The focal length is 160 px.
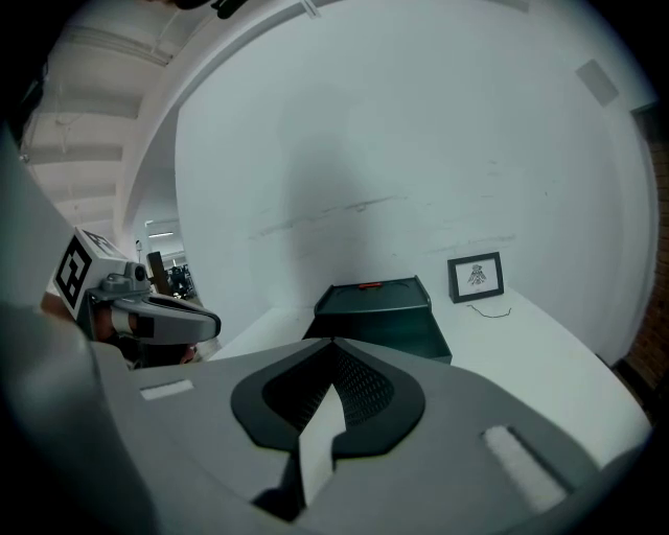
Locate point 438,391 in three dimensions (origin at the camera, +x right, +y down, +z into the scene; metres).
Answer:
(0.038, 0.046, 0.043)

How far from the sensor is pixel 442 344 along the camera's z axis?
0.185 metres

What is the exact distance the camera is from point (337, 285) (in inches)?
18.07

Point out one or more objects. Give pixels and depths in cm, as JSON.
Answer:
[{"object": "box", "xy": [373, 297], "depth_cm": 35.6}]

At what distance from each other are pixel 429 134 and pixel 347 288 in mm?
466

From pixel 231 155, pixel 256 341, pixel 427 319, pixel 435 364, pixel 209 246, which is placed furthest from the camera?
pixel 209 246

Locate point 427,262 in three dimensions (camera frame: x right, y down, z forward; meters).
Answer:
(0.237, -0.006, 0.378)

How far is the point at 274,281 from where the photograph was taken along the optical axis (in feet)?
1.751

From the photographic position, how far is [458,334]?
24.9 cm

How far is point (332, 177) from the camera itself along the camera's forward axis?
39.3cm

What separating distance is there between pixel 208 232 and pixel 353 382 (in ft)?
2.647

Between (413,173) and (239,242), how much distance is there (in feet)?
1.994

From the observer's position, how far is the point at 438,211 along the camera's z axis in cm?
33.9

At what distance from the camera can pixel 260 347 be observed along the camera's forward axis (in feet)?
1.176

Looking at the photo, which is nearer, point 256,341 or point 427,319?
point 427,319

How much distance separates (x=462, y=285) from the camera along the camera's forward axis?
33.7 centimetres

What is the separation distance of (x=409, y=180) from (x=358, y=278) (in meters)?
0.292

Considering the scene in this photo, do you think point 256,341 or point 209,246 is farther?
point 209,246
